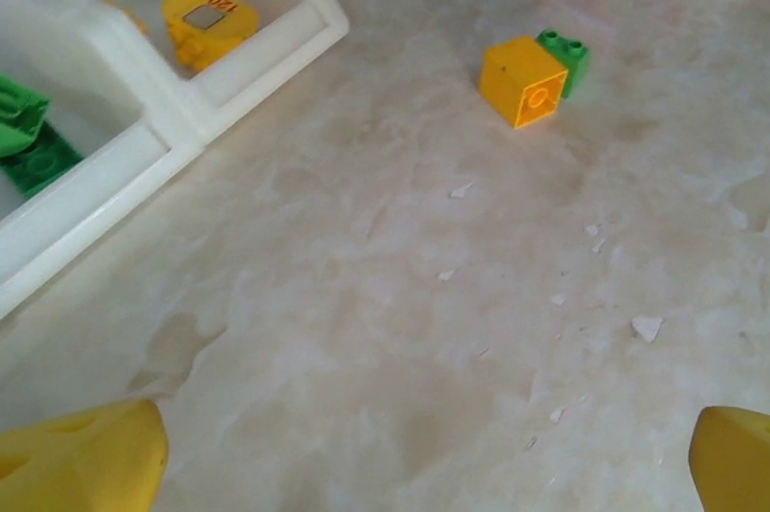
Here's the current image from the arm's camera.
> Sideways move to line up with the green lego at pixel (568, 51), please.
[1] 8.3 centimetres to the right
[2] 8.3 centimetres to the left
[1]
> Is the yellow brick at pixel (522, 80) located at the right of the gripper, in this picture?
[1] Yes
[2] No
[1]
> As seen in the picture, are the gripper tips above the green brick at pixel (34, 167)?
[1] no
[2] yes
[1]
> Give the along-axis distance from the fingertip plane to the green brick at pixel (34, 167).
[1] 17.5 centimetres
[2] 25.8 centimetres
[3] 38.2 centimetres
[1]
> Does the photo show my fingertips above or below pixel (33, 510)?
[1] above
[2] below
[1]
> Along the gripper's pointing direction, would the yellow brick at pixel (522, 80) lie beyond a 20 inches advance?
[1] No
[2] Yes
[1]
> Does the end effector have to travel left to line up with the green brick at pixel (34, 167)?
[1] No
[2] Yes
[2]
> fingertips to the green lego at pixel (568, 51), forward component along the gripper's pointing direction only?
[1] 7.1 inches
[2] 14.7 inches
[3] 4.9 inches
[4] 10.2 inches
[4]
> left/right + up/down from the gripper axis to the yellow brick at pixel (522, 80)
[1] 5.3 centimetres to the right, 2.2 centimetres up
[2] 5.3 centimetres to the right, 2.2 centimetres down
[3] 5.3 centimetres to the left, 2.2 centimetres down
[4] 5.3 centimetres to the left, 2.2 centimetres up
[1]
